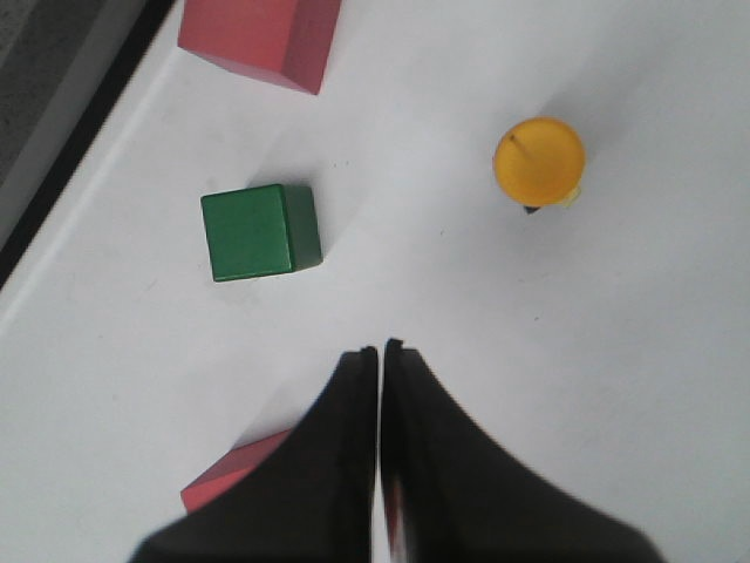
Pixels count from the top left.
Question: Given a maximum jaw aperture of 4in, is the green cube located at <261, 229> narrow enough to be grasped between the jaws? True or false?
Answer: true

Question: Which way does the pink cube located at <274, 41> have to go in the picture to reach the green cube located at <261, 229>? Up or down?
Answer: down

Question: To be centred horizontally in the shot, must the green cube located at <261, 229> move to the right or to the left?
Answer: right

